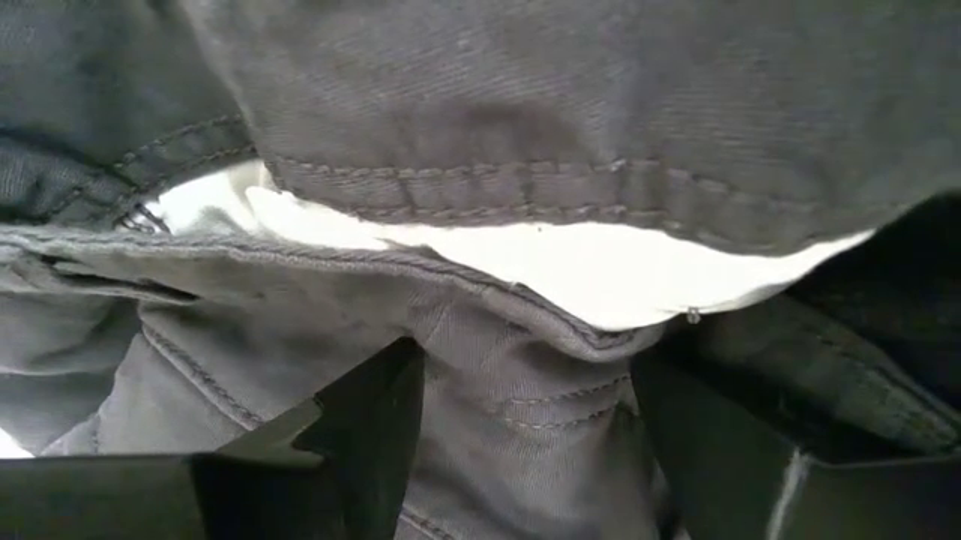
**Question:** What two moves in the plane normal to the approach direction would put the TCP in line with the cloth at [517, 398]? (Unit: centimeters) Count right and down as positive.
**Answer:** [-0.4, 0.1]

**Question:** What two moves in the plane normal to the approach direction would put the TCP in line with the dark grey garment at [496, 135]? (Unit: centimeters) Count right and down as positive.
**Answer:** [-0.9, -5.0]

